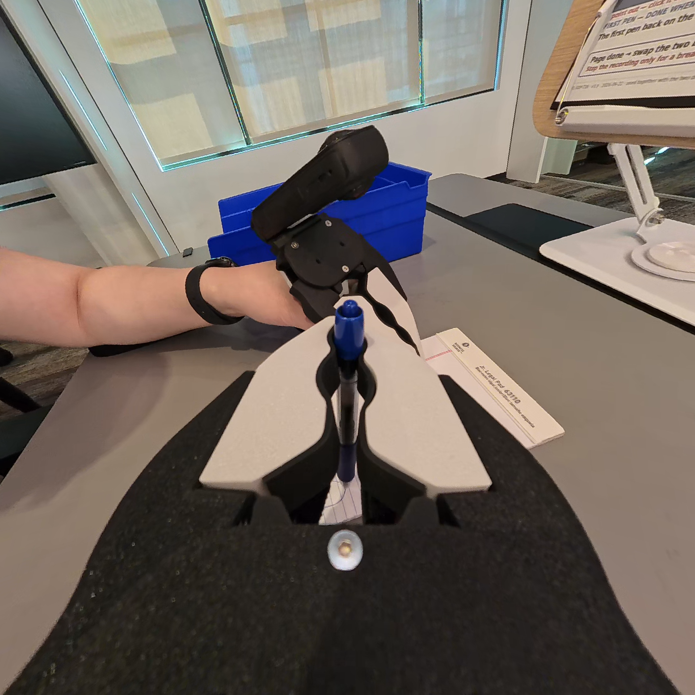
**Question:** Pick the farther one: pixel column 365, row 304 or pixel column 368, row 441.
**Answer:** pixel column 365, row 304

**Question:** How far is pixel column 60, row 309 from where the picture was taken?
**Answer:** 32.0 cm

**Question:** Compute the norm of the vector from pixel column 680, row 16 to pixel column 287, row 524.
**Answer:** 39.6 cm

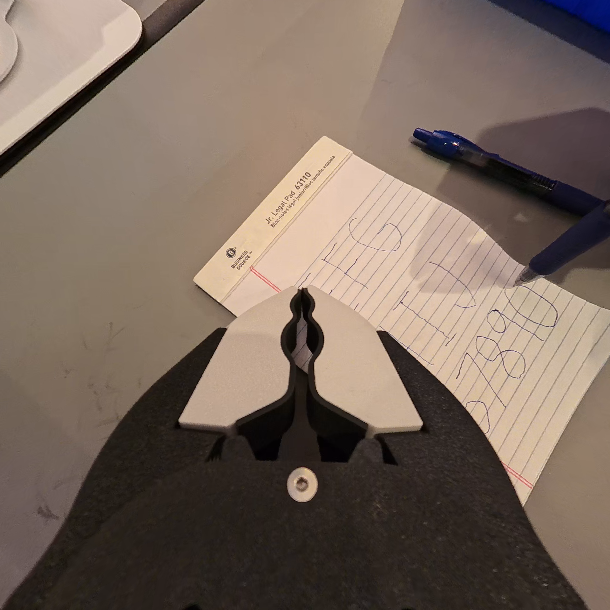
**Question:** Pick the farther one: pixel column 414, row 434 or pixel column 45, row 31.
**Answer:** pixel column 45, row 31

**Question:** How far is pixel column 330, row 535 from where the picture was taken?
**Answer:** 4.3 cm

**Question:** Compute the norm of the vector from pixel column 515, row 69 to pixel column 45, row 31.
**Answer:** 34.3 cm

